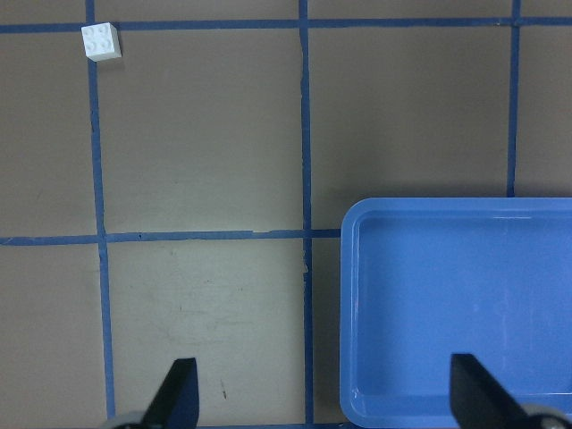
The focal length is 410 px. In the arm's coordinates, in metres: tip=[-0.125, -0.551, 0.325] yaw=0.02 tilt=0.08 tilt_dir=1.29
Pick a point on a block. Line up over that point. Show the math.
Block: pixel (100, 37)
Going straight down, the gripper lands at: (294, 255)
Error right in the picture ≈ -0.205 m
Error up in the picture ≈ 0.242 m
Picture right, in the arm's axes = (cos(yaw), sin(yaw)) = (cos(0.02), sin(0.02)) = (1.000, 0.020)
Picture up, in the arm's axes = (-sin(yaw), cos(yaw)) = (-0.020, 1.000)
Move = error right · picture right + error up · picture up = -0.205 · (1.000, 0.020) + 0.242 · (-0.020, 1.000) = (-0.210, 0.238) m
Goal = tip + move = (-0.125, -0.551) + (-0.210, 0.238) = (-0.335, -0.313) m
Distance to move = √((-0.210)² + 0.238²) = 0.317 m
Already lined up (within 0.02 m)? 0.317 ≥ 0.02, so no
